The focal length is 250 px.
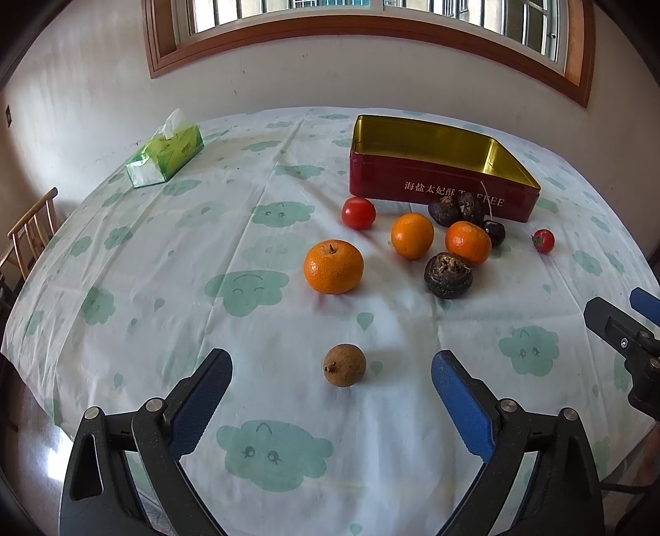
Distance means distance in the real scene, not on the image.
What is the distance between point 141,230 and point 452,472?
389 millimetres

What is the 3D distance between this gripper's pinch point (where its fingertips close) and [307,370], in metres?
0.034

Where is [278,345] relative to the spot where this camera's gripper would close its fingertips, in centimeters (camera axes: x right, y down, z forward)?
(-3.5, 0.9, 3.2)

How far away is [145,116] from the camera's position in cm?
62.5

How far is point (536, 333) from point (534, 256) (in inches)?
3.97

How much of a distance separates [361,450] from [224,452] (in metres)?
0.081

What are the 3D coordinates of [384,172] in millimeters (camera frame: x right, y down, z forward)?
(53, -107, 238)

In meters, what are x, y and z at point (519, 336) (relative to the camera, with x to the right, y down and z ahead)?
(0.148, 0.045, 0.157)

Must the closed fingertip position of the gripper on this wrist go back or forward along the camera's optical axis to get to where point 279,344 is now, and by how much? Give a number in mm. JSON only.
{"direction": "forward", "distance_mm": 33}

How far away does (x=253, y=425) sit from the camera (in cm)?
12.8

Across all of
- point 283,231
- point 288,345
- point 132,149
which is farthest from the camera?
point 132,149

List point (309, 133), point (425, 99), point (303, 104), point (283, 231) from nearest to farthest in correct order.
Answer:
point (283, 231) < point (309, 133) < point (425, 99) < point (303, 104)

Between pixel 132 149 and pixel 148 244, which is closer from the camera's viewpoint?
pixel 148 244

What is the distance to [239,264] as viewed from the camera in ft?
0.684

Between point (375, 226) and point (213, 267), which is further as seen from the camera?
point (375, 226)

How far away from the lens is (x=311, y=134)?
0.406 m

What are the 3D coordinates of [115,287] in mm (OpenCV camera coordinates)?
(-229, 9, 196)

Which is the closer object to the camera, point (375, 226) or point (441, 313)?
point (441, 313)

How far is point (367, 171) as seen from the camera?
240 mm

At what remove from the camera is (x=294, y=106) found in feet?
2.092

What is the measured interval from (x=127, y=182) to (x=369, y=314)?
0.528 metres

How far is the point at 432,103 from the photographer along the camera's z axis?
576mm

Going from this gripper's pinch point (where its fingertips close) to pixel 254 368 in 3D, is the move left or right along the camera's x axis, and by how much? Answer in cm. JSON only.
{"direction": "left", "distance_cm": 5.0}

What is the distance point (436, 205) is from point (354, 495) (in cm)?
24.8

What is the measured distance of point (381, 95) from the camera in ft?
1.927

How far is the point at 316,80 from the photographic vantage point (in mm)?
571

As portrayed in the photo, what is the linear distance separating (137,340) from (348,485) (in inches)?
7.44
